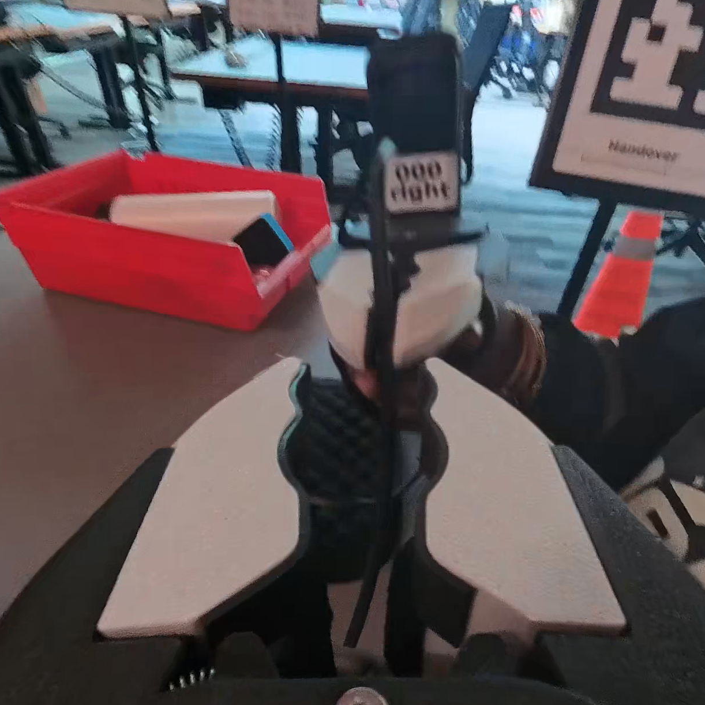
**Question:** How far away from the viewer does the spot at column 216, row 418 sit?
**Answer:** about 101 mm

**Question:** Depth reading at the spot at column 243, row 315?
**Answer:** about 476 mm

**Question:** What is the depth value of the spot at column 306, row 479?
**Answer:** about 316 mm

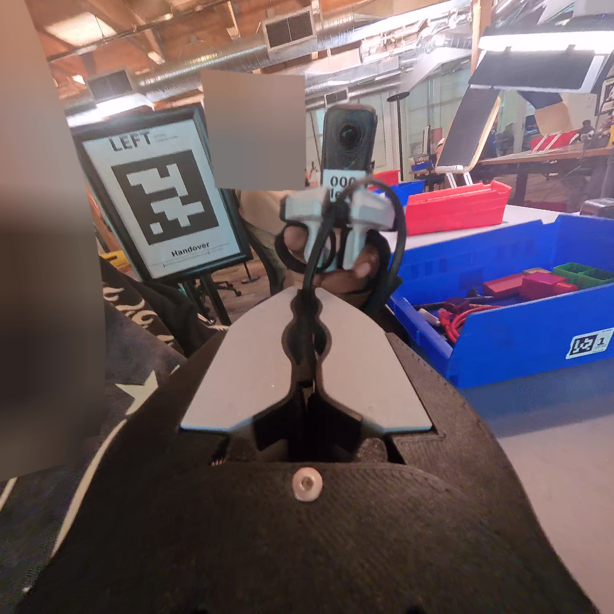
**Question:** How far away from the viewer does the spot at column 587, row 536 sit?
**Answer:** about 165 mm

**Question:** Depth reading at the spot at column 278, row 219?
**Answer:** about 993 mm

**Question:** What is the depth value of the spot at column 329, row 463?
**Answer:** about 53 mm

